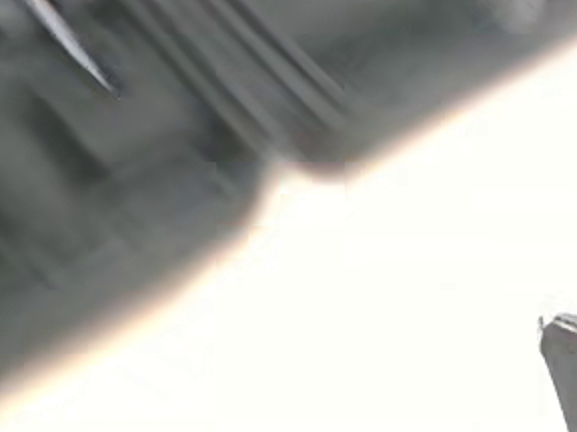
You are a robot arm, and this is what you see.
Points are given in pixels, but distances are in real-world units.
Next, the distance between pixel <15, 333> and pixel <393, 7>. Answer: 12.7 cm.
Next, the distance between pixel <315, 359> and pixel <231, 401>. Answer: 2.1 cm.
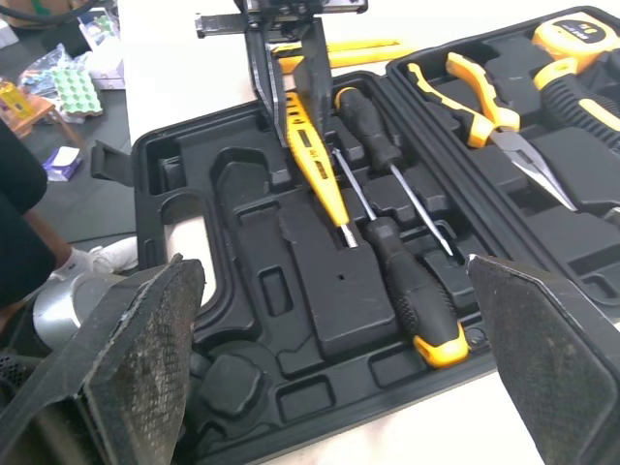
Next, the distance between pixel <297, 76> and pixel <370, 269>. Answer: 15.9 cm.
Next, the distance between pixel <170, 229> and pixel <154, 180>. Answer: 4.1 cm.
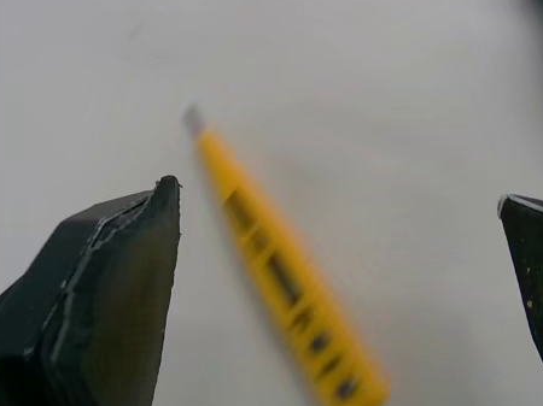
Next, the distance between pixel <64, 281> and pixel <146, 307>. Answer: 1.8 cm.
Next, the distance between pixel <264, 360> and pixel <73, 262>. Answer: 8.5 cm.
